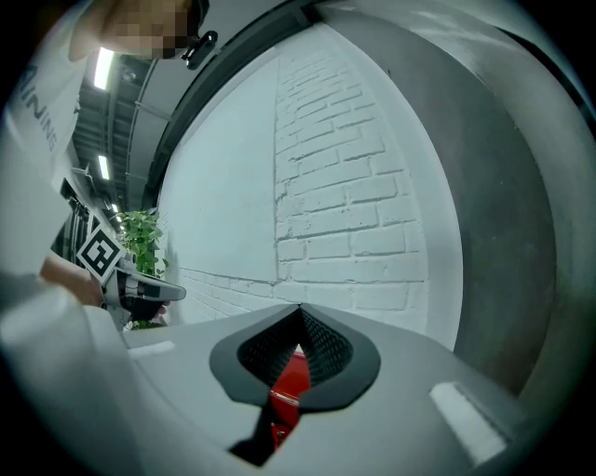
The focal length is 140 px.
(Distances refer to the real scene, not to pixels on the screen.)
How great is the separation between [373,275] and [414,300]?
107 millimetres

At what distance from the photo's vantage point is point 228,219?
1.869 ft

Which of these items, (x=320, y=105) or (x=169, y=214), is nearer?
(x=320, y=105)

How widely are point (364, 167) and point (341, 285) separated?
0.973 feet

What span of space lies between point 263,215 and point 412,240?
1.395 feet

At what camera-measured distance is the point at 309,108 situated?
412 millimetres

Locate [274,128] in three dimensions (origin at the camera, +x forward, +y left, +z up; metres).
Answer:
(0.486, 0.101, 0.437)

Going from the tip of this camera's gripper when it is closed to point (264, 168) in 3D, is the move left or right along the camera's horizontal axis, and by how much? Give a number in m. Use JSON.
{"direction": "left", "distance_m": 0.119}

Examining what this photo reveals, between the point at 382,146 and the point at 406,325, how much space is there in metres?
0.428

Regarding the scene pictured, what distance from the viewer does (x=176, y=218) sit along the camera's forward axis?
105.9 centimetres

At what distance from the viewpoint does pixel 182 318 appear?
925 millimetres

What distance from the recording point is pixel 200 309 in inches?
27.45

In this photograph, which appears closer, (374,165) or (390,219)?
(390,219)

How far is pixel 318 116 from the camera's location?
391 mm

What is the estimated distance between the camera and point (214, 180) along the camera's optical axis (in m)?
0.690

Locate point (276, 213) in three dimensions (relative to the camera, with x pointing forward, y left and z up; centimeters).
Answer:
(43.8, 7.3, 7.2)

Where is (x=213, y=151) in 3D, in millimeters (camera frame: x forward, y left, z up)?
(766, 567, 565)

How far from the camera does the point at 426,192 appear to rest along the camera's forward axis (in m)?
0.227

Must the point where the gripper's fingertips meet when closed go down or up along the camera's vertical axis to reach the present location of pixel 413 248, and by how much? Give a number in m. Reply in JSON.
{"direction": "up", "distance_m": 0.026}

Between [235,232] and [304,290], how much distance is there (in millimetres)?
360

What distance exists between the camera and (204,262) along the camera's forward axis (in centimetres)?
67.3

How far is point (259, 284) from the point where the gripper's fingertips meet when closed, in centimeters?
38.5

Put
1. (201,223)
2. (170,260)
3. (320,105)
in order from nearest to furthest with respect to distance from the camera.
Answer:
1. (320,105)
2. (201,223)
3. (170,260)

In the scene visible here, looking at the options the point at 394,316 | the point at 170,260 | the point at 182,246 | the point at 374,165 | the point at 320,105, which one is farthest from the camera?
the point at 170,260

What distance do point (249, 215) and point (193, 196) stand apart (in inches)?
27.78

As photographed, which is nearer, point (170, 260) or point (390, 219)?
point (390, 219)

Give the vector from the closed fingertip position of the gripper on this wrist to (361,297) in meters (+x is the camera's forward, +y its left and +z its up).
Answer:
(0.186, -0.151, -0.090)
